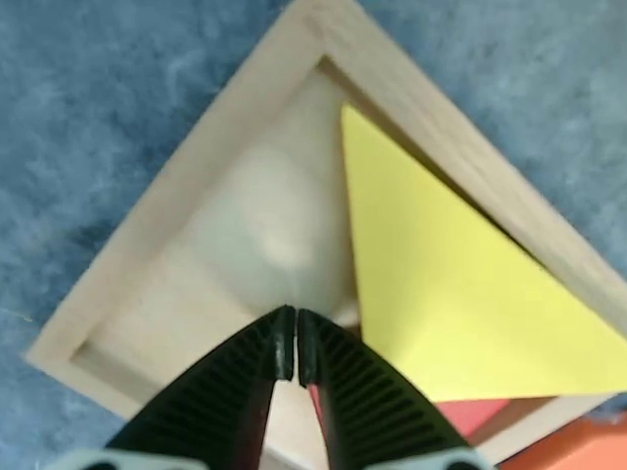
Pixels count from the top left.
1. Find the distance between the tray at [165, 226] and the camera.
Approximately 4.2 in
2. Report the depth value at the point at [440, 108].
Approximately 3.5 in
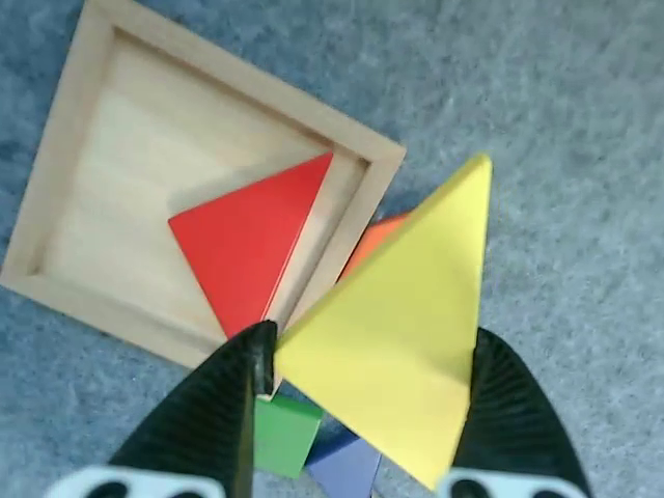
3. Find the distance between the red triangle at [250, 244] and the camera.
Approximately 7.1 in
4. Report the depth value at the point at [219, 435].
Approximately 3.3 in
